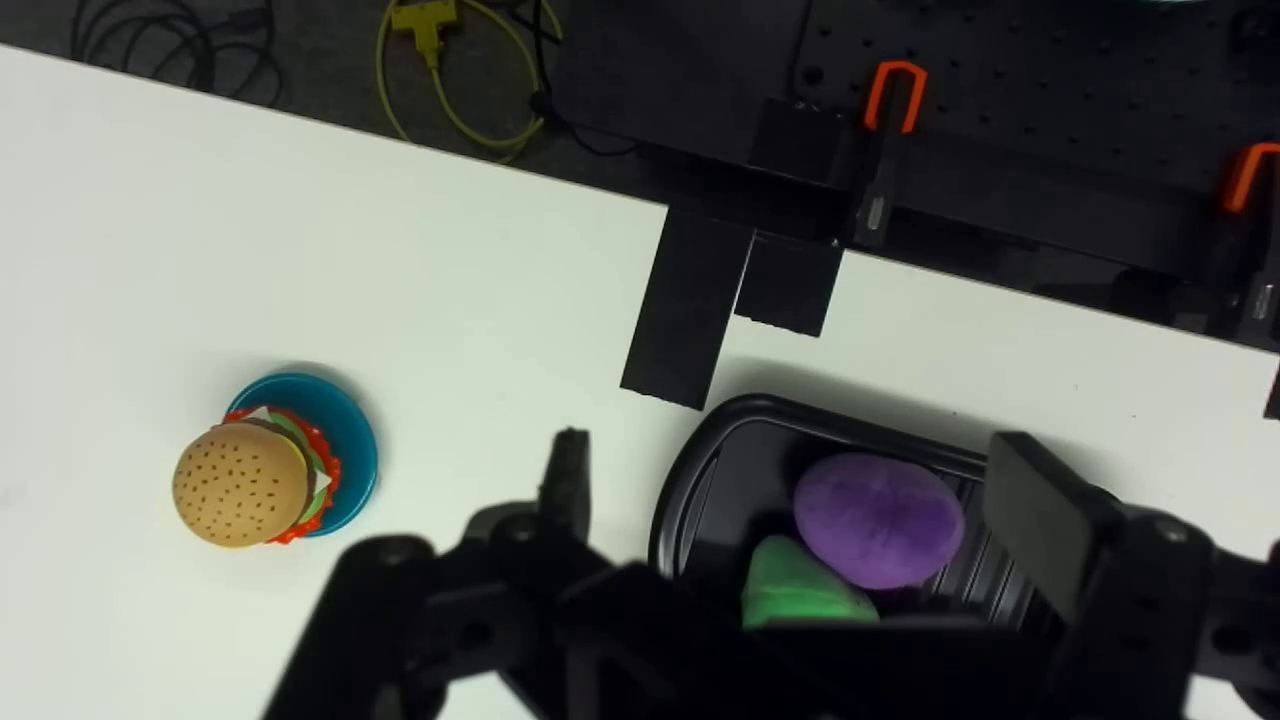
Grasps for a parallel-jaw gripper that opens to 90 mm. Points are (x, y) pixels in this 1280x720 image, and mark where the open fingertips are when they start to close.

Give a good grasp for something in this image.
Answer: [[209, 416], [299, 543]]

